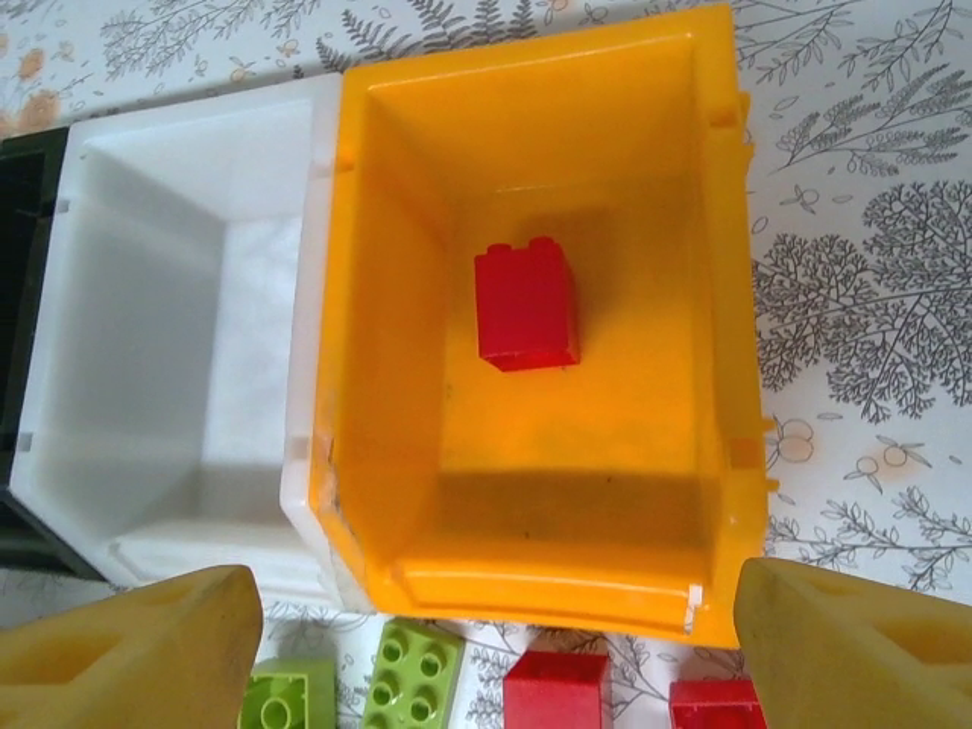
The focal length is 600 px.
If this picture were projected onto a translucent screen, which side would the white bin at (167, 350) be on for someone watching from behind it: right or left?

right

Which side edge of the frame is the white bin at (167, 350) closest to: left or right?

left

